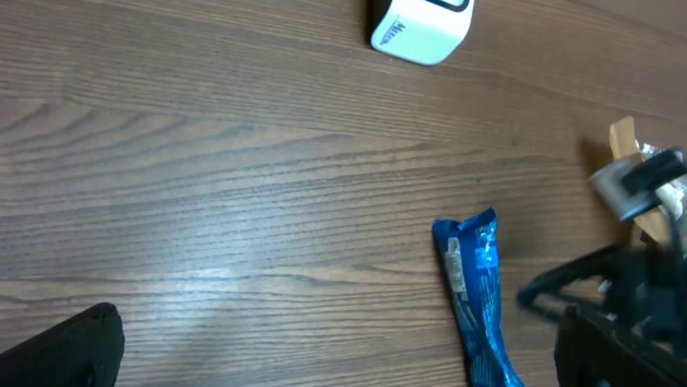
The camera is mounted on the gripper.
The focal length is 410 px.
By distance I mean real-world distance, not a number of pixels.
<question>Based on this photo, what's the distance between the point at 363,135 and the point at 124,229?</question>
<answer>roughly 21.6 cm</answer>
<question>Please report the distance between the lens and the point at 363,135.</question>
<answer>roughly 38.7 cm</answer>
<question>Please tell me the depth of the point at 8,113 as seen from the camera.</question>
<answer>roughly 26.7 cm</answer>
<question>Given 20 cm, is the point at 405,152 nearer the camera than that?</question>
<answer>no</answer>
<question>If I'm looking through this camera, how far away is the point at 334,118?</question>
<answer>roughly 37.8 cm</answer>
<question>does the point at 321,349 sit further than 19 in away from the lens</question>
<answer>no</answer>
